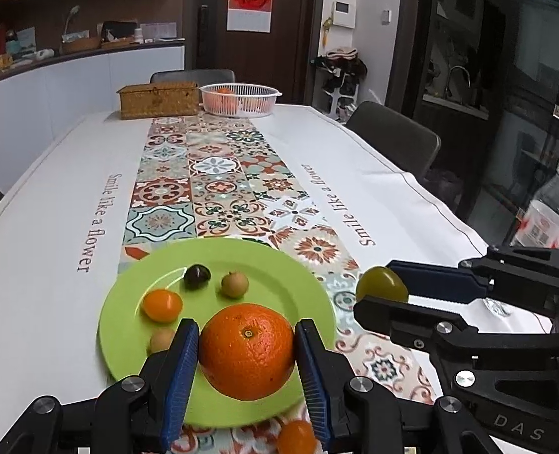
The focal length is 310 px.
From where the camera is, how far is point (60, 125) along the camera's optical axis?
148.5 centimetres

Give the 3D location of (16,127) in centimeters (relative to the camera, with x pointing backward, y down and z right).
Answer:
(-101.3, -51.9, -123.7)

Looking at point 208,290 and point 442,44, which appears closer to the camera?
point 208,290

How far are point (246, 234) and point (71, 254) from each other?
237 mm

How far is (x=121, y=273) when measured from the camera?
0.317m

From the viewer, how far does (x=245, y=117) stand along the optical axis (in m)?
0.909

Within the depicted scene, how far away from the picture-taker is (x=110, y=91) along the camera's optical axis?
59.92 inches

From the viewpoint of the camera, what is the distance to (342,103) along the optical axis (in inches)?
81.73

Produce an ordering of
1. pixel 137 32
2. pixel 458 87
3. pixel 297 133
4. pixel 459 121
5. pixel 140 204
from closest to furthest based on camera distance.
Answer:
pixel 140 204 < pixel 297 133 < pixel 137 32 < pixel 459 121 < pixel 458 87

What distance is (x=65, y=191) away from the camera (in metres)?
0.456

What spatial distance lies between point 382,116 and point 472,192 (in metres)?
0.896

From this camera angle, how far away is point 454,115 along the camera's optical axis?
6.499 ft

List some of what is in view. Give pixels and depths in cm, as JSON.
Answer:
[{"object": "dark fruit", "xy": [196, 277], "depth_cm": 29.8}, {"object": "big orange", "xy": [248, 352], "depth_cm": 10.1}, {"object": "woven box", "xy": [159, 100], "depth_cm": 84.5}, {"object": "small orange fruit", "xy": [296, 442], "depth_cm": 17.2}, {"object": "green plate", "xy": [300, 289], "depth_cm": 31.1}, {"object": "white basket", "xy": [241, 98], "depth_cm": 86.0}]

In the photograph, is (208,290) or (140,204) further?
(140,204)

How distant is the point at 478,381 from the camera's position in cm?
7.7

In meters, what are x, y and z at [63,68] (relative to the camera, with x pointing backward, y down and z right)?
(-1.314, -0.991, -1.248)

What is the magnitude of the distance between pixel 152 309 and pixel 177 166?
1.241ft

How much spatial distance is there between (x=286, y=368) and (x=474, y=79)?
11.169 feet
